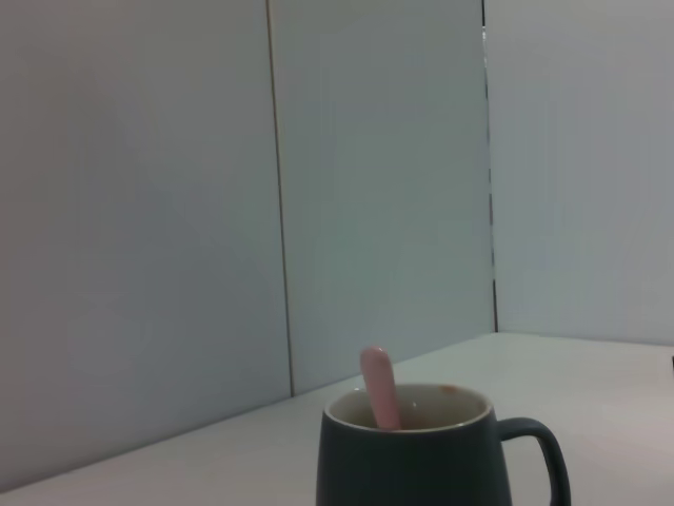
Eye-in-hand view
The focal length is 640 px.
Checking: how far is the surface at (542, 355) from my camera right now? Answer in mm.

773

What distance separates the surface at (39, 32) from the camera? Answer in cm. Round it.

46

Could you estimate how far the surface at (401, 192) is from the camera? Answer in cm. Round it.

76

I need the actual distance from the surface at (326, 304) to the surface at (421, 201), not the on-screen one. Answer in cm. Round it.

20

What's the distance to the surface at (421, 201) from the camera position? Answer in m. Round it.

0.79

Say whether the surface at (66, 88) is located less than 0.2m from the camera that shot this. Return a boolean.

false

